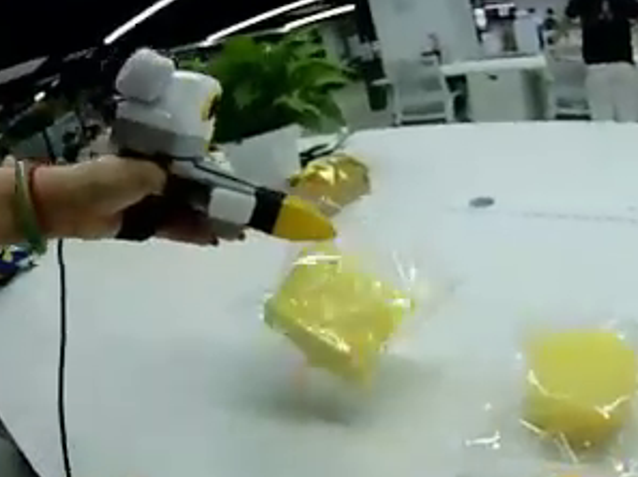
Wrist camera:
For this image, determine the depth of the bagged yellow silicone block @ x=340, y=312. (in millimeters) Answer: Around 337 mm.
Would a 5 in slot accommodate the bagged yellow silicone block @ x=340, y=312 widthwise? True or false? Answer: True.
